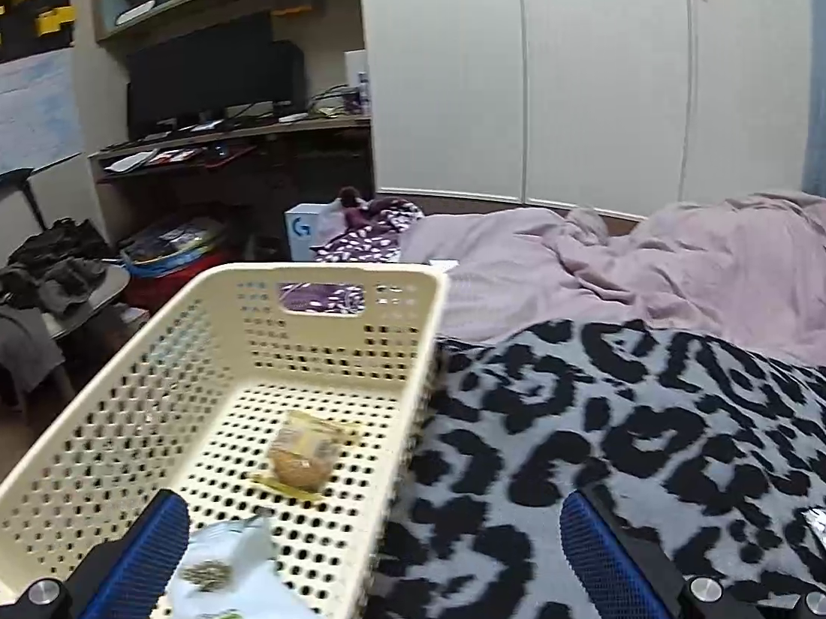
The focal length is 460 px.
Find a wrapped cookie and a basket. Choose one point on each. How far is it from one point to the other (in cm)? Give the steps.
Wrapped cookie: at (305, 459), depth: about 28.8 cm
Basket: at (256, 474), depth: about 31.3 cm
Offset across the image: about 4.2 cm
Depth offset = 31.3 - 28.8 = 2.5 cm
Straight-line distance = sqrt(offset across the image^2 + depth offset^2) = sqrt(4.2^2 + 2.5^2) = 4.9 cm
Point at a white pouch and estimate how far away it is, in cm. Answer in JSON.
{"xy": [241, 617], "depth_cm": 19.3}
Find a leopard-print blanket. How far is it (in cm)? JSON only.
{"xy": [564, 474], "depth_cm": 22.1}
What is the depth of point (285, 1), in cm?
136.8
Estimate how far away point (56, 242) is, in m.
1.165
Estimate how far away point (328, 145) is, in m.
1.423
